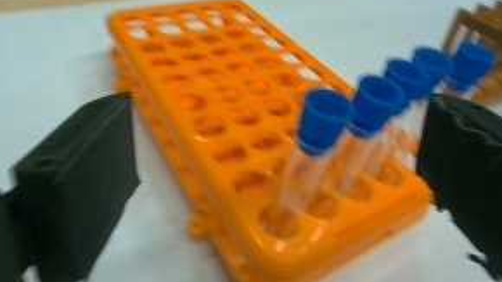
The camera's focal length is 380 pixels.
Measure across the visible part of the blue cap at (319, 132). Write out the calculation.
Physical size ≈ 2.3 cm
Opposite edges: (312, 155), (333, 91)
Size in pixels = √((333 − 312)² + (155 − 91)²) = 67 px
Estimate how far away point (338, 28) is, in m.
0.44
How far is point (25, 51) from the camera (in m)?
0.33
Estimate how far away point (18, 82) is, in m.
0.29
